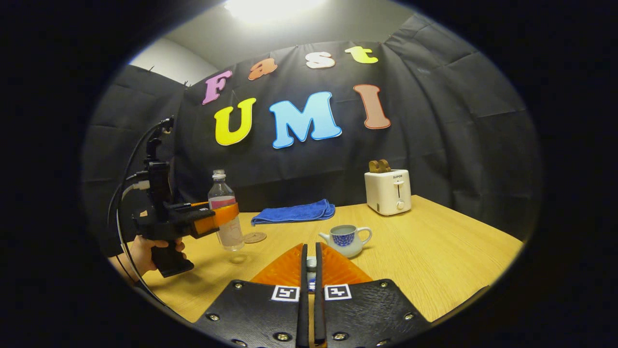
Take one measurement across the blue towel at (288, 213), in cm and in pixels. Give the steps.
Physical size ≈ 35.9 cm
Opposite edges: (251, 219), (334, 207)
Size in pixels = √((334 − 251)² + (219 − 207)²) = 84 px
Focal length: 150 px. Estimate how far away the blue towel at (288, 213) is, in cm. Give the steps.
Distance from the camera = focal length × physical size / size in pixels = 150 × 35.9 / 84 = 64.1 cm
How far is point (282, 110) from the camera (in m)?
0.736
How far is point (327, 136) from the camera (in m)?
0.708
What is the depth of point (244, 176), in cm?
76.8
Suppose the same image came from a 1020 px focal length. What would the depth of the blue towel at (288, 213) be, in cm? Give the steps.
Distance from the camera = focal length × physical size / size in pixels = 1020 × 35.9 / 84 = 435.9 cm
